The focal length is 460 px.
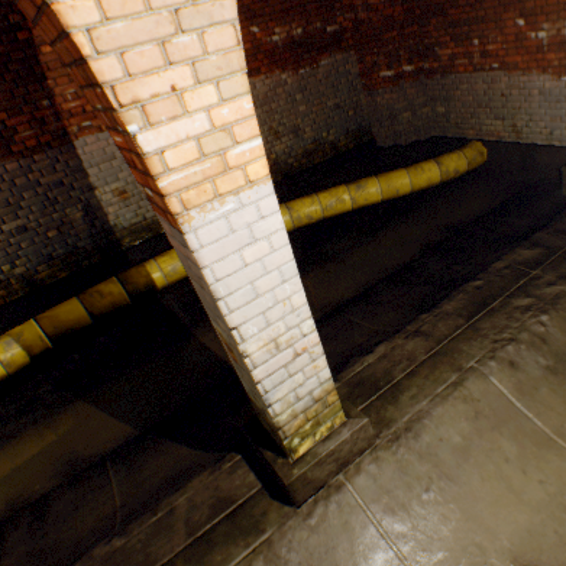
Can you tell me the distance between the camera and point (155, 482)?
12.4 ft

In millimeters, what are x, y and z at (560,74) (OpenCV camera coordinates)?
(3614, -2719, 5392)

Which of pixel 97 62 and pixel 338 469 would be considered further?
pixel 338 469

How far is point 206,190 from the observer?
207 cm

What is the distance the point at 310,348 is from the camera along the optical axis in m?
2.66

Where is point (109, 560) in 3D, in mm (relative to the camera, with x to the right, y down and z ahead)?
(-991, 1635, 3048)

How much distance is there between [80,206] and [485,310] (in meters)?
5.36

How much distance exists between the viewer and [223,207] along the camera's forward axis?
2.14 m

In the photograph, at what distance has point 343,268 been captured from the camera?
609 cm

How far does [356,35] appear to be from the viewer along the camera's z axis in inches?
290

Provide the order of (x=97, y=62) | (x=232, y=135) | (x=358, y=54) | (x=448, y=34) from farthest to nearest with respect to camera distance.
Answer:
(x=358, y=54) → (x=448, y=34) → (x=232, y=135) → (x=97, y=62)

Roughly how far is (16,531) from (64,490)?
38 centimetres

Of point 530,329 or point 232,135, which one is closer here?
point 232,135

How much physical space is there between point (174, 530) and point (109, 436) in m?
1.99

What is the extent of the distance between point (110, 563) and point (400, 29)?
7.58 m

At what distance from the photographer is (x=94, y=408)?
17.2 feet

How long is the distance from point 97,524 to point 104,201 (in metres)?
4.33

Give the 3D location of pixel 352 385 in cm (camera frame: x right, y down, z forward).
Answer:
(55, 78, 355)

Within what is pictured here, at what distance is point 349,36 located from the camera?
24.6ft

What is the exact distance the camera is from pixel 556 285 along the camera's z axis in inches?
145

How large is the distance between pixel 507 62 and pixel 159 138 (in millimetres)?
6030

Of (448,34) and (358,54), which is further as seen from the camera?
(358,54)

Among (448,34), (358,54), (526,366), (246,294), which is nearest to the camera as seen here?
(246,294)
